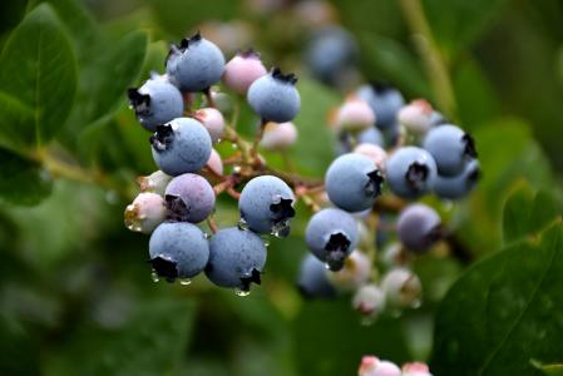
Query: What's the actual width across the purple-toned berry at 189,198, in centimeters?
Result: 1.2 centimeters.
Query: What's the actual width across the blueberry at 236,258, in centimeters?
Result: 1.4 centimeters.
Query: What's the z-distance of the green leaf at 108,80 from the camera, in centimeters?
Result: 42.5 centimeters.
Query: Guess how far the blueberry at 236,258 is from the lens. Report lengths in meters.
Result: 0.353 meters.
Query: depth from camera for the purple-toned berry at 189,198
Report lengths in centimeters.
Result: 35.1 centimeters.
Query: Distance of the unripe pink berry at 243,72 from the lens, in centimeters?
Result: 39.4 centimeters.
